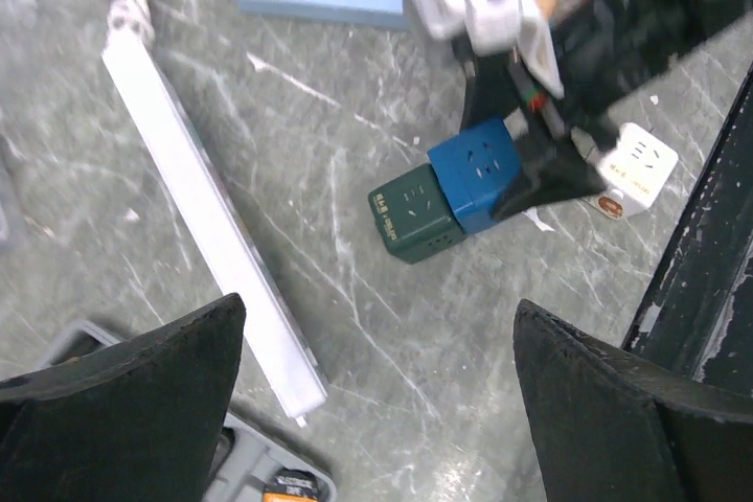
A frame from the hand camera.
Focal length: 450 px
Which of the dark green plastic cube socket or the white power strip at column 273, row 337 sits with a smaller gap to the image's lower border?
the white power strip
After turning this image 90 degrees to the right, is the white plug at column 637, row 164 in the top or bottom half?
bottom
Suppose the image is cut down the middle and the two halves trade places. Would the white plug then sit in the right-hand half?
no
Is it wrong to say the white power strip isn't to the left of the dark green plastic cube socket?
yes
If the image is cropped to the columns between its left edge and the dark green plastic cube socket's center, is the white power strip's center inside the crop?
yes
